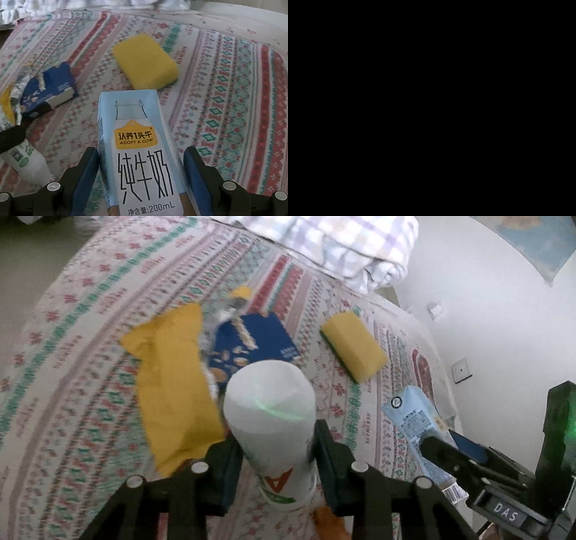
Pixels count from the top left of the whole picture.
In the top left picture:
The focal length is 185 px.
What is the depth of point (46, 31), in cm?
35.2
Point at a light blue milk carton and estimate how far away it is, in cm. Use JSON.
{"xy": [141, 162], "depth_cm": 10.0}
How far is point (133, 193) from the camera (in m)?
0.087
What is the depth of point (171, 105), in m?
0.228
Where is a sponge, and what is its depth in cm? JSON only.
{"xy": [144, 64], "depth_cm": 22.7}
